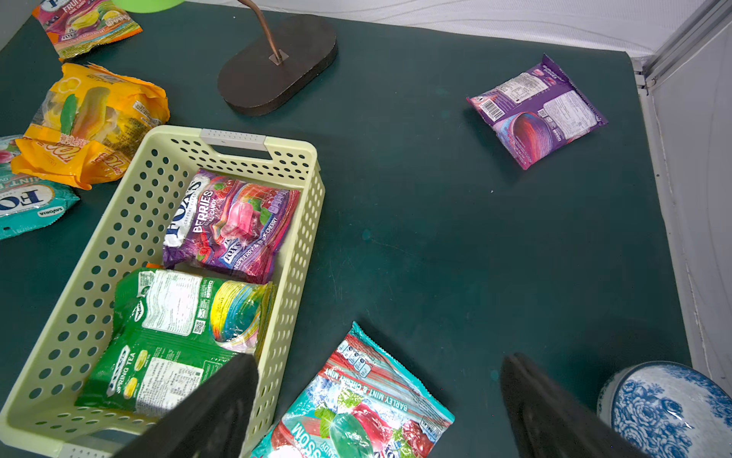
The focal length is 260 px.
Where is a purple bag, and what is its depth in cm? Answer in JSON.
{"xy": [537, 110], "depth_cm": 38.3}
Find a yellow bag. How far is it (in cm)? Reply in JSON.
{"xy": [97, 113], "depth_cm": 35.8}
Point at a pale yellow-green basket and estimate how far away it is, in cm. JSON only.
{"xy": [77, 321], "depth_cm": 25.3}
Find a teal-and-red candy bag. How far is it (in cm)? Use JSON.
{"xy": [364, 411], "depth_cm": 26.0}
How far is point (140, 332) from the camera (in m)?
0.272
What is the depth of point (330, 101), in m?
0.430
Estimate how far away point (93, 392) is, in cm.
25.9
